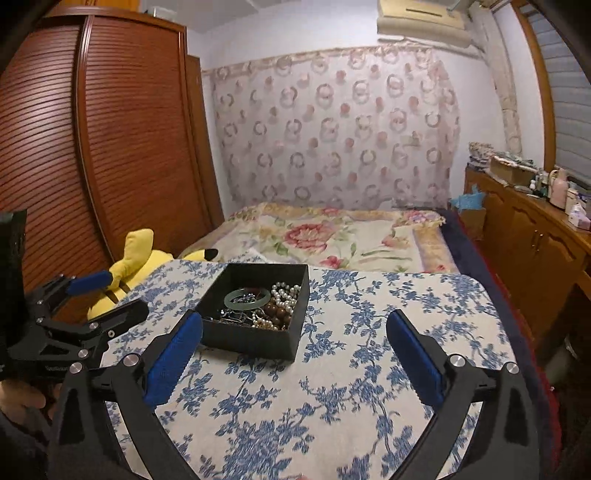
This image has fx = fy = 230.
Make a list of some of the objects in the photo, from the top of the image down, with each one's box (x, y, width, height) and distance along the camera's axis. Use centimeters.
blue plastic bag: [450, 185, 35, 28]; 132.4 cm
floral bedspread: [181, 203, 276, 70]; 101.6 cm
cardboard box: [452, 208, 34, 33]; 132.5 cm
yellow plush toy: [87, 229, 131, 91]; 60.9 cm
floral bedspread: [103, 260, 411, 220]; 18.3 cm
black square box: [195, 263, 115, 98]; 24.0 cm
white pearl necklace: [271, 282, 30, 33]; 32.2 cm
green jade bangle: [224, 288, 47, 23]; 31.5 cm
white pearl necklace: [252, 313, 27, 17]; 28.8 cm

